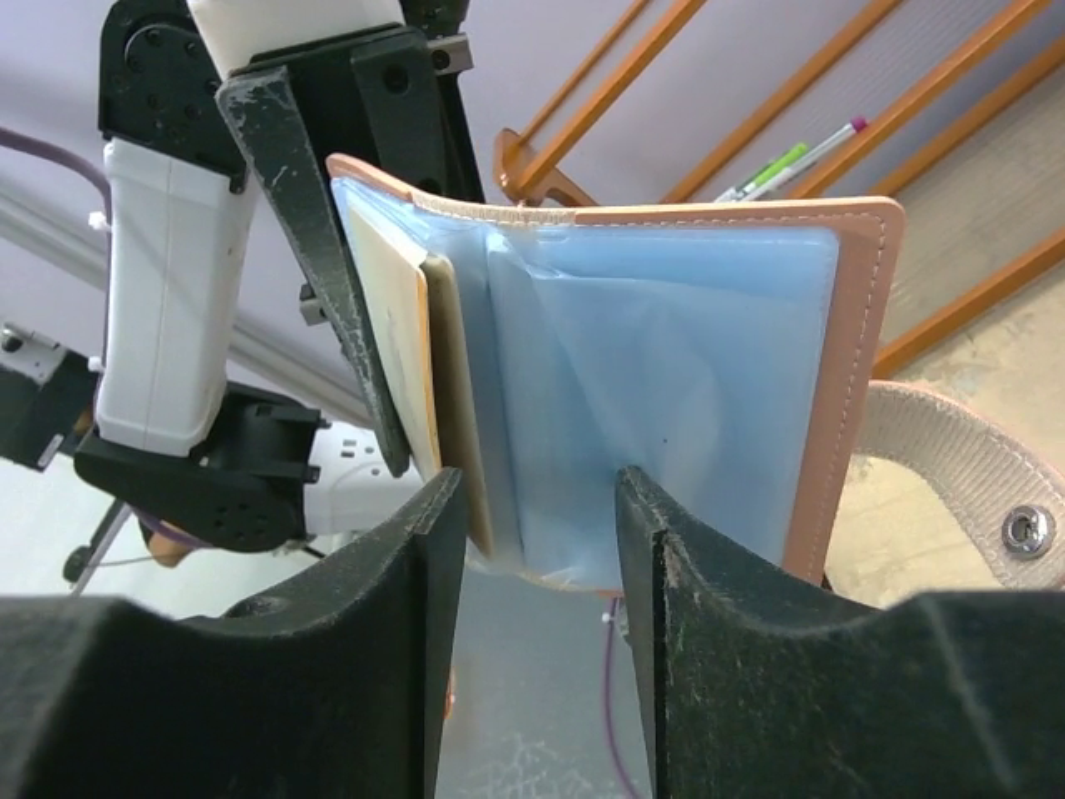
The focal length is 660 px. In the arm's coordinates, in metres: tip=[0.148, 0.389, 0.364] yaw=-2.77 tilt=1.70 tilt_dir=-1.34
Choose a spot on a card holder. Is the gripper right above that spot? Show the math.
Card holder: at (666, 367)
Spot straight below the gripper: (573, 499)
Error right in the picture ≈ 0.038 m
Error up in the picture ≈ 0.006 m
Picture right, in the arm's axes = (cos(yaw), sin(yaw)) = (cos(-2.77), sin(-2.77)) = (-0.932, -0.363)
Picture up, in the arm's axes = (-sin(yaw), cos(yaw)) = (0.363, -0.932)
Move = error right × picture right + error up × picture up = 0.038 × (-0.932, -0.363) + 0.006 × (0.363, -0.932) = (-0.033, -0.019) m
Goal = tip + move = (0.148, 0.389) + (-0.033, -0.019) = (0.115, 0.370) m
Length of the move = √((-0.033)² + (-0.019)²) = 0.038 m
Lined up (within 0.02 m)? 0.038 ≥ 0.02, so no
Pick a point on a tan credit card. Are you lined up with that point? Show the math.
Tan credit card: at (450, 400)
Spot straight below the gripper: (573, 499)
Error right in the picture ≈ -0.003 m
Error up in the picture ≈ 0.011 m
Picture right, in the arm's axes = (cos(yaw), sin(yaw)) = (cos(-2.77), sin(-2.77)) = (-0.932, -0.363)
Picture up, in the arm's axes = (-sin(yaw), cos(yaw)) = (0.363, -0.932)
Move = error right × picture right + error up × picture up = -0.003 × (-0.932, -0.363) + 0.011 × (0.363, -0.932) = (0.007, -0.009) m
Goal = tip + move = (0.148, 0.389) + (0.007, -0.009) = (0.155, 0.380) m
Length of the move = √(0.007² + (-0.009)²) = 0.011 m
Lined up (within 0.02 m)? 0.011 < 0.02, so yes
